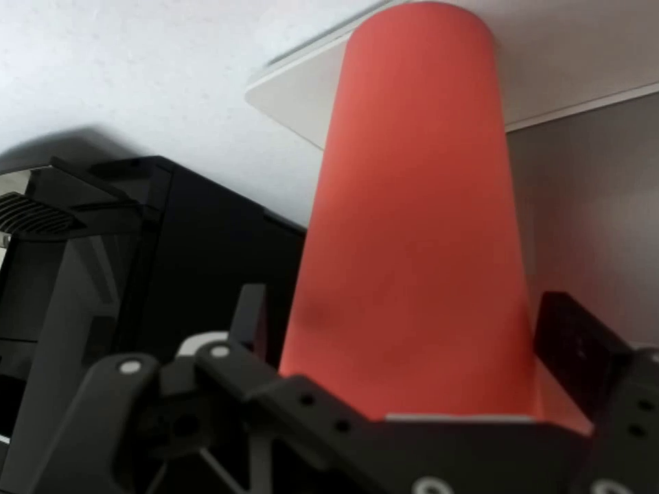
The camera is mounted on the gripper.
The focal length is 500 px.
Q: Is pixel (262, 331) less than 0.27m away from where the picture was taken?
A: yes
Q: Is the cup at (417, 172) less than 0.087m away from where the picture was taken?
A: no
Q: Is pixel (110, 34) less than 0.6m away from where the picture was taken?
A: yes
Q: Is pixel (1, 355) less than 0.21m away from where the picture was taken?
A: no
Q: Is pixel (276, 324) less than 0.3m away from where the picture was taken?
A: no
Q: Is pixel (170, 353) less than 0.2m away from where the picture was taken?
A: no
